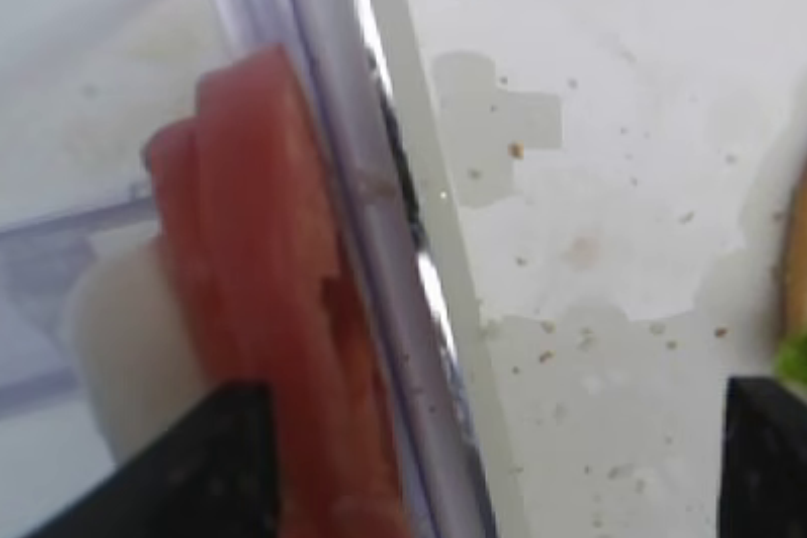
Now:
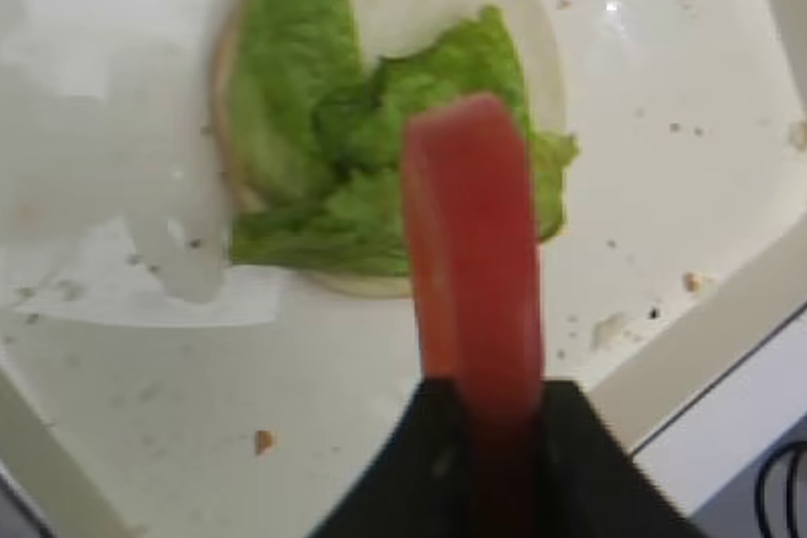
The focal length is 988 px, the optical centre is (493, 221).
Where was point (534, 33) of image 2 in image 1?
out of view
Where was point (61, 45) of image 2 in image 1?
[681, 89]
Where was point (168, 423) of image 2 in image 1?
[621, 510]
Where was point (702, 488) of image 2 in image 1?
out of view
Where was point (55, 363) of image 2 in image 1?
[545, 409]
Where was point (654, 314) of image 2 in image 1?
out of view
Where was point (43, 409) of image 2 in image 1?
[516, 451]
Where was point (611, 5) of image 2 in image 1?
out of view
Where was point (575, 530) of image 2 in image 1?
on the gripper
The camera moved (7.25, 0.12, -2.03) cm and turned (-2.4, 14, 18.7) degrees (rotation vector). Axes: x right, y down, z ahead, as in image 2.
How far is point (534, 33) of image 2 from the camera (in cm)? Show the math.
Same point in image 1: out of view, so can't triangulate
Depth ≈ 25.8 cm
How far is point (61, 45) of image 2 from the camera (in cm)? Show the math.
Same point in image 1: (681, 89)
Lens distortion: small
Corrected for the turn = (681, 89) rotated by (2.4, -14, -18.7) degrees = (383, 35)
Parallax in x = 383 - 61 = 322 px
Pixels from centre = 383 - 493 = -110 px
Depth = (focal length · move right - pixels from centre · move ahead) / parallax = (988 · 7.25 - (-110) · (-2.03)) / 322 = (7163 - 223.3) / 322 = 6939.7 / 322 = 21.6 cm
